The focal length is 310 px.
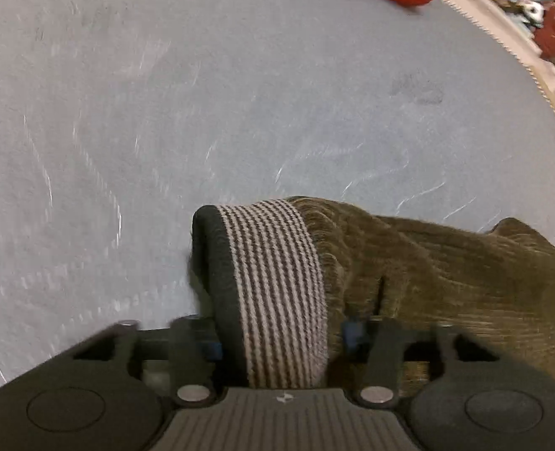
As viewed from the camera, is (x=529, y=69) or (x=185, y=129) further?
(x=529, y=69)

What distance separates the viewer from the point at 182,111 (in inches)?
8.93

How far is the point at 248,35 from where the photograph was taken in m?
0.30

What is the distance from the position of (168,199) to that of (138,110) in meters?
0.08

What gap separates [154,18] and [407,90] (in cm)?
32.8

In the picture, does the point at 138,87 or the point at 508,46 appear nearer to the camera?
the point at 138,87

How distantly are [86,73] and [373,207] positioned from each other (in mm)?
278

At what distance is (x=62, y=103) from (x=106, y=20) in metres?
0.14

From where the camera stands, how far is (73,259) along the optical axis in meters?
0.16

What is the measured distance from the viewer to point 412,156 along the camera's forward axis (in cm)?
30.1

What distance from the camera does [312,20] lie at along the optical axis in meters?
0.37

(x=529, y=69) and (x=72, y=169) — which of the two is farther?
(x=529, y=69)

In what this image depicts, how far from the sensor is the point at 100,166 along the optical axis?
185 millimetres

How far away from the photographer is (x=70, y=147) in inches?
7.15

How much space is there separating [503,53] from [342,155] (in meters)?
1.18

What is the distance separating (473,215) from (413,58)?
0.29 metres

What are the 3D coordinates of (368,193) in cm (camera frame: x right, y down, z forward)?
(7.7, -2.7, 25.6)

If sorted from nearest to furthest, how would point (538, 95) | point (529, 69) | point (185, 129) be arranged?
point (185, 129)
point (538, 95)
point (529, 69)

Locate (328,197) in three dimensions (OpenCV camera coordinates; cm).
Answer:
(3.9, -2.2, 23.9)

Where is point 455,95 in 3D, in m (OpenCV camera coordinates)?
(0.293, -0.217, 0.423)

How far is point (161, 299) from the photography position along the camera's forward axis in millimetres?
167

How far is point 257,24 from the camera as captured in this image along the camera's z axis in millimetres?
318

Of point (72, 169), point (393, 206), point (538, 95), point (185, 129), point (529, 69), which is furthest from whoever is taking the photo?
point (529, 69)
